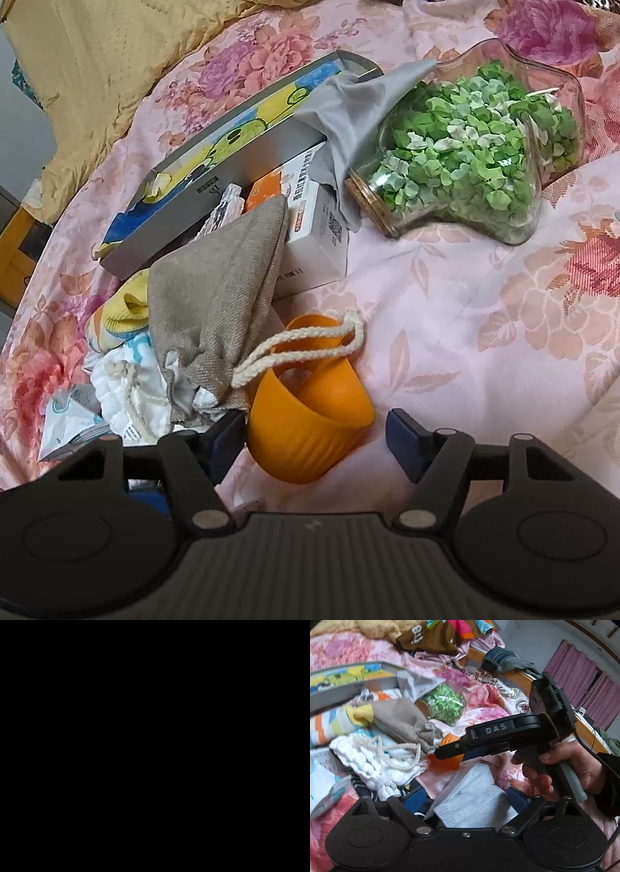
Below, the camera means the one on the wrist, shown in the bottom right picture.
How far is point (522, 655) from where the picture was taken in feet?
7.29

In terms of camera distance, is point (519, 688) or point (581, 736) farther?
point (519, 688)

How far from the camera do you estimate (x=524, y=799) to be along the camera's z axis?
10.9 cm

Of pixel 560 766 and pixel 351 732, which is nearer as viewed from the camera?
pixel 351 732

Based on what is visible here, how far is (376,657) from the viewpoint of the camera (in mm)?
430

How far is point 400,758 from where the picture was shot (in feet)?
0.52

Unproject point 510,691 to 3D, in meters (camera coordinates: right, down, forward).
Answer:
(0.165, -0.234, 0.495)

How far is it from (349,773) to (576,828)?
0.624 feet

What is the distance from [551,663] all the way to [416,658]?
2.59 meters

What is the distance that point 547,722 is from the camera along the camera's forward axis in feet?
0.51

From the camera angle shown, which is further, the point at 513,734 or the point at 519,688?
the point at 519,688

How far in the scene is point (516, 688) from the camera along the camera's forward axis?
56.1 centimetres

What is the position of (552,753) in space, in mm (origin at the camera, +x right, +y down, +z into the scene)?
(112, 0, 166)

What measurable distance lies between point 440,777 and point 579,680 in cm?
290.3

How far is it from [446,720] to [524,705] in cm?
31.1

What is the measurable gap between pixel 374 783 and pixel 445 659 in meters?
0.62

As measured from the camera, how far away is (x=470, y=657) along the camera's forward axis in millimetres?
615

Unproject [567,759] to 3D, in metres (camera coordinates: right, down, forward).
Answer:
(0.142, 0.008, 0.168)

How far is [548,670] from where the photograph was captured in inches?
80.63

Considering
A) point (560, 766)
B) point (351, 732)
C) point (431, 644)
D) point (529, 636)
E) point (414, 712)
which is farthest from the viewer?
point (529, 636)

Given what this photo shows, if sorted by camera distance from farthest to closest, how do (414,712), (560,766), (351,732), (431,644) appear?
(431,644) → (414,712) → (560,766) → (351,732)

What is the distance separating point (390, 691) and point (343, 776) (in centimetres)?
25.3

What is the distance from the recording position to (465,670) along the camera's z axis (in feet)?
1.68
